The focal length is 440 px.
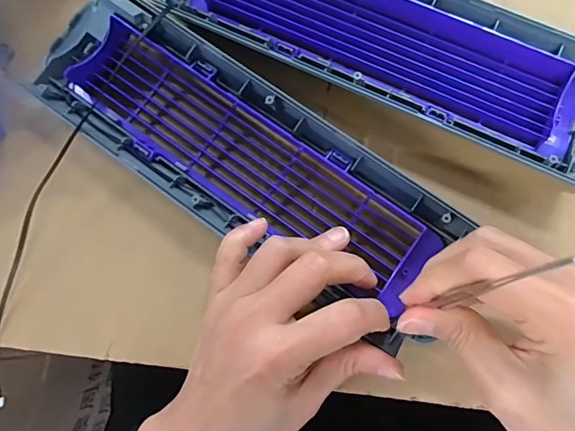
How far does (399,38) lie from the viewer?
0.267m

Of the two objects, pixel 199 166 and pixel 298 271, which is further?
pixel 199 166

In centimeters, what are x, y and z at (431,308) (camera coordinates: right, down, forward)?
(6.2, 3.9, 17.9)

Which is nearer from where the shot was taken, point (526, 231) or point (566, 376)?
point (566, 376)

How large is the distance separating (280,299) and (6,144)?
21.1 centimetres

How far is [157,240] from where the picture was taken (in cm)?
28.4

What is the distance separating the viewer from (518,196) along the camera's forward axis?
23.8 cm

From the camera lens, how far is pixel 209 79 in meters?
0.271

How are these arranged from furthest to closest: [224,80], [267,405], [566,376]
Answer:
[224,80]
[267,405]
[566,376]

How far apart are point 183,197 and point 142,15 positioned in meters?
0.113

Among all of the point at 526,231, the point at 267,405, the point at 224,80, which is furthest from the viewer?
the point at 224,80

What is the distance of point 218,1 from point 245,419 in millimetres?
245

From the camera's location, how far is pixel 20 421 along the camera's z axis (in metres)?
0.676

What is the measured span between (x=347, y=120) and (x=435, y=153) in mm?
59

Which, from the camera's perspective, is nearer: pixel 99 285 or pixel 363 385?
pixel 363 385

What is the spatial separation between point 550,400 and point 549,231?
0.120 metres

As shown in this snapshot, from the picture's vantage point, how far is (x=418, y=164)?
0.257 m

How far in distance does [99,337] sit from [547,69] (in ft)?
0.992

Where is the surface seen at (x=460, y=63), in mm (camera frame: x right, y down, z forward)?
(109, -96, 261)

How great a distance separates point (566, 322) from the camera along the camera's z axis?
0.460 feet

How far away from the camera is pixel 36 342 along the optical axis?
0.904ft

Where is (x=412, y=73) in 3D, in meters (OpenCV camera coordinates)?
(0.082, -0.092, 0.272)

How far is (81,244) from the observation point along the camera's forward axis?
0.936 feet
